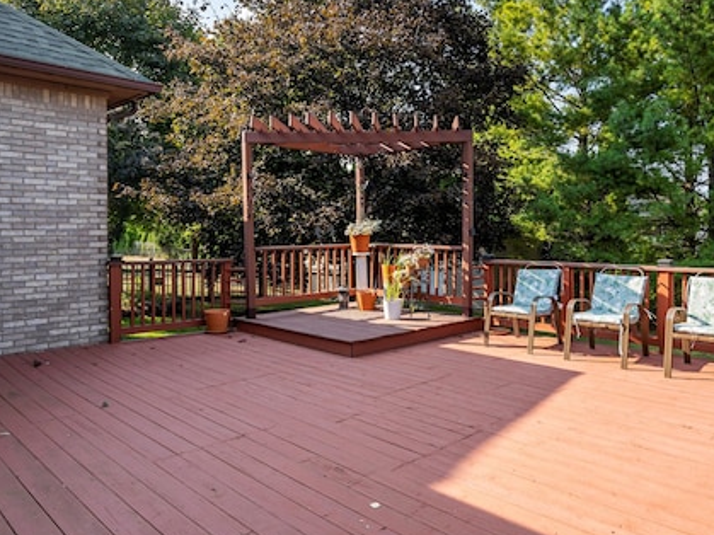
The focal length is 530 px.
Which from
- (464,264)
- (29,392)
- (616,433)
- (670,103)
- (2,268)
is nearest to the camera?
(616,433)

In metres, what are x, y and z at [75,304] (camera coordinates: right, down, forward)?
(-3.28, 0.41, 6.66)

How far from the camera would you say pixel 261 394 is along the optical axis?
15.4 ft

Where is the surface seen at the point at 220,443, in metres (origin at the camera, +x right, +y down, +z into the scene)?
(-0.86, 1.12, 3.60)

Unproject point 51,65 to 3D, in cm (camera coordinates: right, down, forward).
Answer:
(-329, -222, 599)

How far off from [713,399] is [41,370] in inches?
242

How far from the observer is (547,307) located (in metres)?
5.90

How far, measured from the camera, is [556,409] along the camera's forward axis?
404 centimetres

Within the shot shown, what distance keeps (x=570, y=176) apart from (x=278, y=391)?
306 inches

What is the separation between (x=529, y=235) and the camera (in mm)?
11010

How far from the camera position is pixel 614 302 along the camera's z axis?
219 inches

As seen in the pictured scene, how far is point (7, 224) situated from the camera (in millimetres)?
6162

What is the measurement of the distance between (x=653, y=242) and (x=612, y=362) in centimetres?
553

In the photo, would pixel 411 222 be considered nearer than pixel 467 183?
No

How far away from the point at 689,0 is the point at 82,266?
1034cm

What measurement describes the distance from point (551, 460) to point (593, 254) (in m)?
7.95

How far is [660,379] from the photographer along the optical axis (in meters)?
4.82

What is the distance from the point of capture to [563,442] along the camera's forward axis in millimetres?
3427

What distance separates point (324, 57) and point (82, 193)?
19.9ft

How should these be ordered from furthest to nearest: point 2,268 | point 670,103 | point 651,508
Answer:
point 670,103
point 2,268
point 651,508

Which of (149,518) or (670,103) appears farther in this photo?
(670,103)

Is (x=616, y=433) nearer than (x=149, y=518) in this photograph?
No

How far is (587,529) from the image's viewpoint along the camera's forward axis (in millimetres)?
2422
